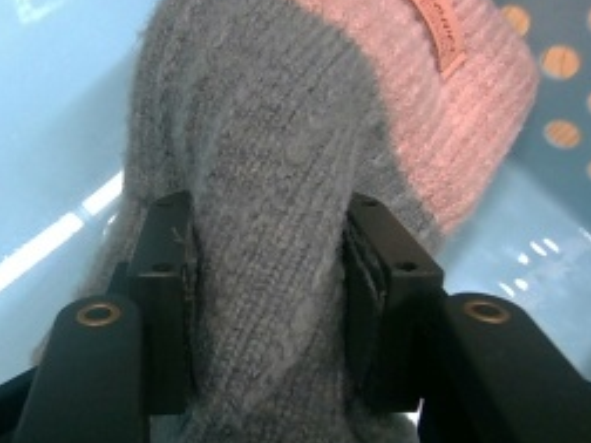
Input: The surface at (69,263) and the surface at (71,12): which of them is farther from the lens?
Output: the surface at (71,12)
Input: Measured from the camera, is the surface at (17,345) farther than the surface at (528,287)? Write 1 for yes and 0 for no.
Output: 0
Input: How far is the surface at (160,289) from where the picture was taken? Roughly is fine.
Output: 0.07 metres
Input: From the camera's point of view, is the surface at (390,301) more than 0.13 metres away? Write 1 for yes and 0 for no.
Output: 0
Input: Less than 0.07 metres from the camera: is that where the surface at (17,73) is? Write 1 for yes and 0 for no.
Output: 0
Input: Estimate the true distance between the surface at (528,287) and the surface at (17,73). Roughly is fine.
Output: 0.17 metres
